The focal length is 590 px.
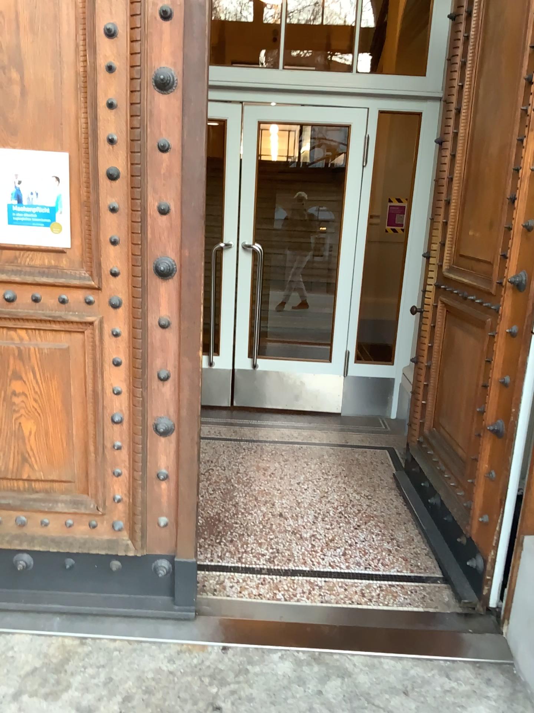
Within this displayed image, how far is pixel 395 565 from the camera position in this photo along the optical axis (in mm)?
2662

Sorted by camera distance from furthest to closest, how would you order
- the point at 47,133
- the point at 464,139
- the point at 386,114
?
the point at 386,114
the point at 464,139
the point at 47,133

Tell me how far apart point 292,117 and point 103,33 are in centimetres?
243

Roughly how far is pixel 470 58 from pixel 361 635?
250cm

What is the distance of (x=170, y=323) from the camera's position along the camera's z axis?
199cm

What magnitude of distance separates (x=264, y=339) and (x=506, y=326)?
2.43 metres

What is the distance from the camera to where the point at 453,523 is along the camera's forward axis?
2672 millimetres

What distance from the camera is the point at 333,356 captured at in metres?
4.44

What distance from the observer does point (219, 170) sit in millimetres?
4199

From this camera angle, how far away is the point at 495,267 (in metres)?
2.30

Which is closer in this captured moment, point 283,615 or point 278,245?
point 283,615

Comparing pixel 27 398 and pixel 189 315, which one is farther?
pixel 27 398

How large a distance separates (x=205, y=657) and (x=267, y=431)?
211cm

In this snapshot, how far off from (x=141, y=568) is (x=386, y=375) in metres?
2.68

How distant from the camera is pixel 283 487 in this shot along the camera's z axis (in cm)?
335

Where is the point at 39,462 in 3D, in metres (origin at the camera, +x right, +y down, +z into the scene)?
(-0.84, 0.42, 2.19)

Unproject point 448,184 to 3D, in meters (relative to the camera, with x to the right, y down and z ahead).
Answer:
(0.90, -0.81, 2.92)

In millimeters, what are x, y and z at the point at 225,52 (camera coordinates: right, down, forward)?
(-273, -1981, 3977)

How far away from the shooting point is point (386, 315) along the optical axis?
437 centimetres

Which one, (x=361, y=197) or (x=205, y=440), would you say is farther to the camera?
(x=361, y=197)

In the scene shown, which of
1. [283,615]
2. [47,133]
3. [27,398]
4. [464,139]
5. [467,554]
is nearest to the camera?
[47,133]

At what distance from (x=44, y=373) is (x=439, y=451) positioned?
1.89m

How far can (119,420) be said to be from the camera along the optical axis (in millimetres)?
2123
